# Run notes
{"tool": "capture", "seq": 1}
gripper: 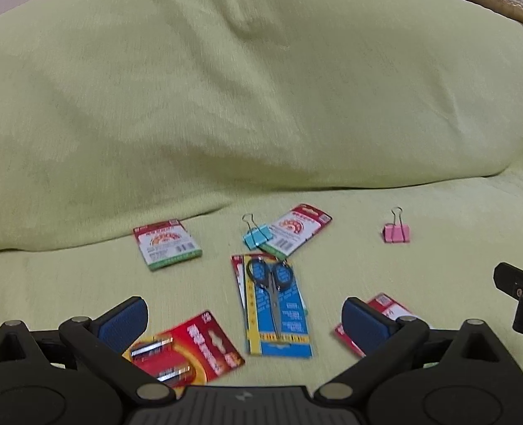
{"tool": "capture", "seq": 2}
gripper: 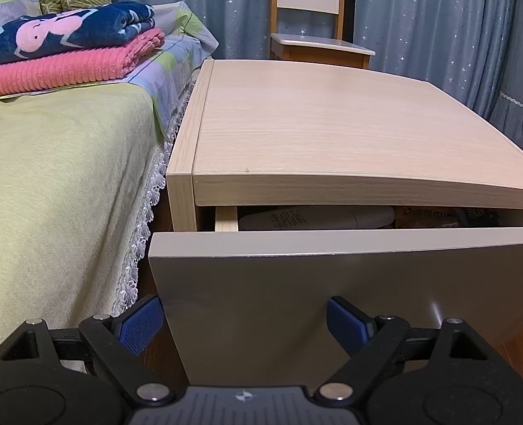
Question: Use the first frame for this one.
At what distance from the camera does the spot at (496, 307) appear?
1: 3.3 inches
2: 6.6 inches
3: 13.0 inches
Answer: 3

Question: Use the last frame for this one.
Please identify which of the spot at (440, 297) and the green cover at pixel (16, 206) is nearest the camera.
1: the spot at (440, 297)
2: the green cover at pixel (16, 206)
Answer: 1

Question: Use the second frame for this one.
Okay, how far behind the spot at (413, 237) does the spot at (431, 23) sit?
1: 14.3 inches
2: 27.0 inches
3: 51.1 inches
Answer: 3

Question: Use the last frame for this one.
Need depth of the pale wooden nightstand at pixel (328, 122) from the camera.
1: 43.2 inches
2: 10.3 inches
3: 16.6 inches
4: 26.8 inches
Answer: 2

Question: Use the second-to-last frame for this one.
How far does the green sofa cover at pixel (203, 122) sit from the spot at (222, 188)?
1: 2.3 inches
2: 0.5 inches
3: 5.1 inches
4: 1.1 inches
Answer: 3

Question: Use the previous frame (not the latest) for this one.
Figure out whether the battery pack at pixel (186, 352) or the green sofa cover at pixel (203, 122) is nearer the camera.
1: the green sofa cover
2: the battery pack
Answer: 2

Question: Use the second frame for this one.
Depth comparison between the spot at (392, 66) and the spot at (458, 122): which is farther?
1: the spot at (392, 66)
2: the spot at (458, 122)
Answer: 1

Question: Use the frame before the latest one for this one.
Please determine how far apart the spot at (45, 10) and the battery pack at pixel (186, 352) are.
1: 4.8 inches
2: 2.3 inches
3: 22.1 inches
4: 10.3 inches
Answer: 3

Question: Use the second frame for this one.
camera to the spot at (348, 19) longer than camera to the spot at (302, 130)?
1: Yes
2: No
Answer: 1

